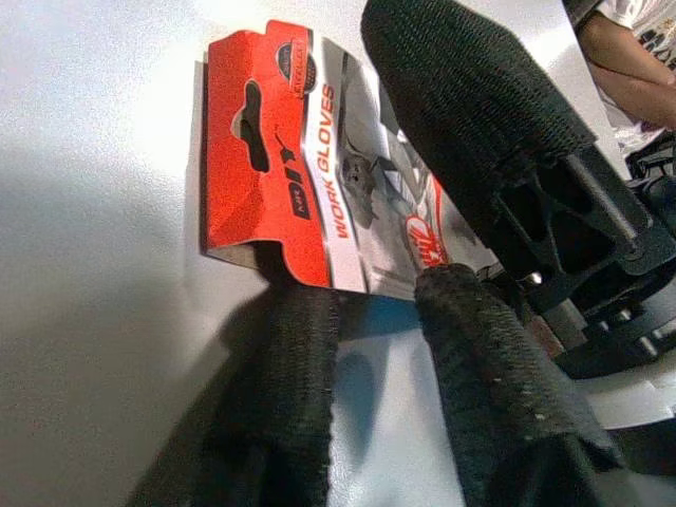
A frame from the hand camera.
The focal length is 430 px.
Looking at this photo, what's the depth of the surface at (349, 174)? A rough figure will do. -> 118 millimeters.
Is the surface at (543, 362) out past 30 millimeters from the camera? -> Yep.
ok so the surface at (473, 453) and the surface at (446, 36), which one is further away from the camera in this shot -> The surface at (446, 36).
